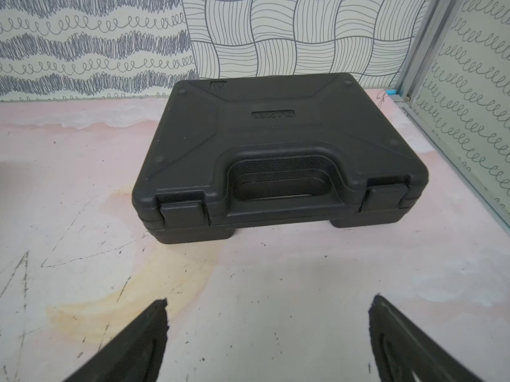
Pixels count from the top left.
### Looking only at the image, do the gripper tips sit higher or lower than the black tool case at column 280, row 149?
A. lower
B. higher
A

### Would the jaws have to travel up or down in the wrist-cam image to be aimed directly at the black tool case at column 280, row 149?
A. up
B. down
A

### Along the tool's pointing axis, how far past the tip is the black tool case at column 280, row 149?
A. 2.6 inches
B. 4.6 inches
B

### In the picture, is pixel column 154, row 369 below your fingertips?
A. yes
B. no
A

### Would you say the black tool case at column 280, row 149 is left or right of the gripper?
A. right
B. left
A

